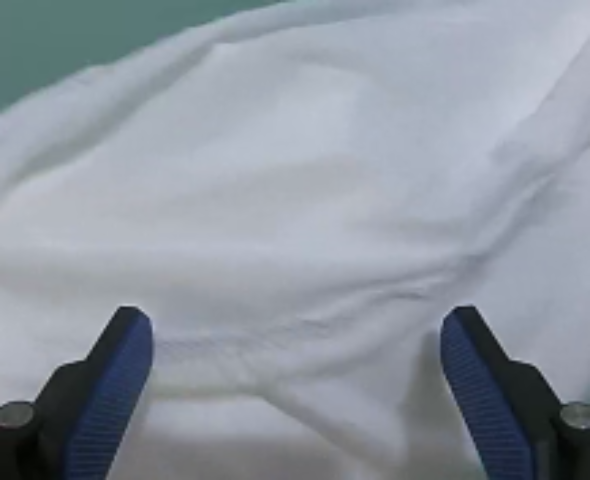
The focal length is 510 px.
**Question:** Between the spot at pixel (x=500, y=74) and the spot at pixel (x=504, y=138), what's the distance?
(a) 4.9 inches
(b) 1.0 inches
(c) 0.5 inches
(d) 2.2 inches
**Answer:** b

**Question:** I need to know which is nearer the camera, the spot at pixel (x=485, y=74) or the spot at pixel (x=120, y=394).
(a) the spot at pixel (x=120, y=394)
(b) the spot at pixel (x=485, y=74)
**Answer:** a

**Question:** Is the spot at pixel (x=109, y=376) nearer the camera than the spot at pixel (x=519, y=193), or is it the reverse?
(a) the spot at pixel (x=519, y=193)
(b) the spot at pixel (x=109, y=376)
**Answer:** b

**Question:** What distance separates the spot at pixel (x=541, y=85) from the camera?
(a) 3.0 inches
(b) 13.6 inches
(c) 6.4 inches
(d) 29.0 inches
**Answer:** c

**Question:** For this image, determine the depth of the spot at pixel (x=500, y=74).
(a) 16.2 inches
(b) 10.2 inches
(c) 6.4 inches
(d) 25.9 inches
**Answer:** c

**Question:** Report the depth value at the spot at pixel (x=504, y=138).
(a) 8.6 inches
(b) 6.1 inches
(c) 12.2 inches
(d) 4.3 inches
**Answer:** b

